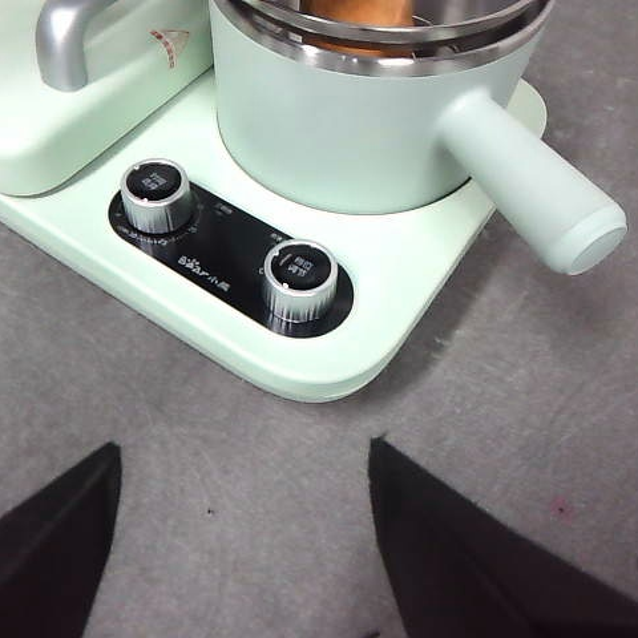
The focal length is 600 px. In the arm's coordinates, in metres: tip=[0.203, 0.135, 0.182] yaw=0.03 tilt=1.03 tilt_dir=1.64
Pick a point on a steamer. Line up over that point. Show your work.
Steamer: pixel (366, 120)
Going straight down, the gripper lands at: (261, 624)
Gap right in the image: about 0.049 m
Gap up in the image: about 0.172 m
Image right, in the arm's axes = (cos(yaw), sin(yaw)) = (cos(0.03), sin(0.03)) = (1.000, 0.030)
Image up, in the arm's axes = (-sin(yaw), cos(yaw)) = (-0.030, 1.000)
Move = gap right * image right + gap up * image up = 0.049 * (1.000, 0.030) + 0.172 * (-0.030, 1.000) = (0.044, 0.173) m
Target = tip + move = (0.203, 0.135) + (0.044, 0.173) = (0.247, 0.308) m
Distance to move = sqrt(0.044^2 + 0.173^2) = 0.179 m
Lined up to begin with (within 0.02 m)? 0.179 >= 0.02, so no
